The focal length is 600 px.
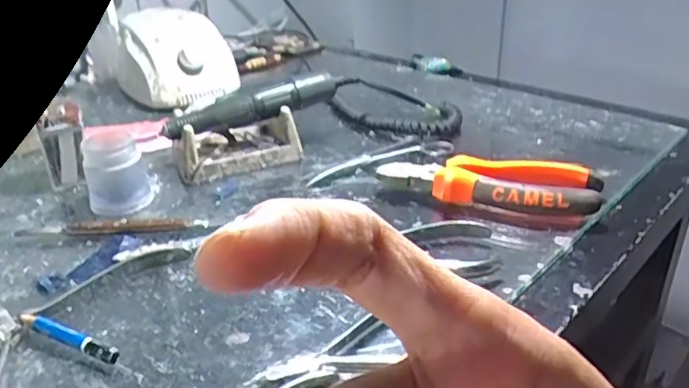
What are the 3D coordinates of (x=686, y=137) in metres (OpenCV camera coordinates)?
(0.295, -0.049, 0.517)

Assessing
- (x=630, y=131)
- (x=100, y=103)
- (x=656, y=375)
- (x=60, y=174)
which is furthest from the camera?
(x=656, y=375)

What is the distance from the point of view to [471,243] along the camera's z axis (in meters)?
0.382

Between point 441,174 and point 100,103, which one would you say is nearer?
point 441,174

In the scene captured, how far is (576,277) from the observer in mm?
354

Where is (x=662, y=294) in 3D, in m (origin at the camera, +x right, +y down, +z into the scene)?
(0.274, 0.087, 0.516)

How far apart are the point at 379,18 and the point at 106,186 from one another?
0.791 metres

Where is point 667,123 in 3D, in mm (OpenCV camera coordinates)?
(288, -63, 534)

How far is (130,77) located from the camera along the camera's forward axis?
0.630 m

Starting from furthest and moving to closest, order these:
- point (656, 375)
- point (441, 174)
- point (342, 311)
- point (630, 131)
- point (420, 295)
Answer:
point (656, 375)
point (630, 131)
point (441, 174)
point (342, 311)
point (420, 295)

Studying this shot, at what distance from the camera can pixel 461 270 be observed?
347 mm

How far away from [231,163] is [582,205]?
10.41 inches

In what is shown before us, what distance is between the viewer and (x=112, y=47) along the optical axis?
2.069 ft

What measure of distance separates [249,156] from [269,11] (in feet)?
1.521

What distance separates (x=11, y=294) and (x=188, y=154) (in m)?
0.162

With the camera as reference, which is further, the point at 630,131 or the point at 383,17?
the point at 383,17

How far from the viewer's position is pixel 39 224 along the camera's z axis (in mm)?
420

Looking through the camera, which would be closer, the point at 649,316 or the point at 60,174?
the point at 60,174

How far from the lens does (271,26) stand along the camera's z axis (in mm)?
912

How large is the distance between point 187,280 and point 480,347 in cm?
27.0

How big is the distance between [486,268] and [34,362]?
0.246 meters

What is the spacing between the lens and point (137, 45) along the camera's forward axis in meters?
0.611

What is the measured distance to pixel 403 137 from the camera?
52.1cm
